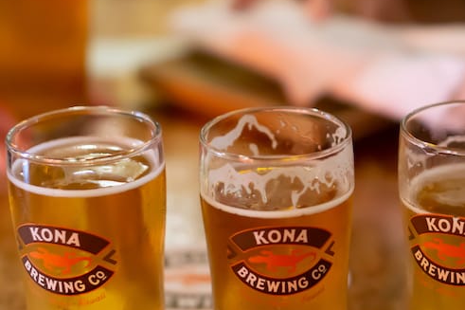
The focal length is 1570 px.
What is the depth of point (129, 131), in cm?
59.9
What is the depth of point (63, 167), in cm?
55.4
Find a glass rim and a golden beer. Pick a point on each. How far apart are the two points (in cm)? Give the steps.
Glass rim: pixel (83, 113), depth ≈ 59.8 cm
Golden beer: pixel (277, 254), depth ≈ 55.5 cm
Difference in the image plane ≈ 9.2 cm
Depth difference = 59.8 - 55.5 = 4.3 cm
Total distance = √(difference in the image plane² + depth difference²) = √(9.2² + 4.3²) = 10.2 cm
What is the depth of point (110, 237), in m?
0.56
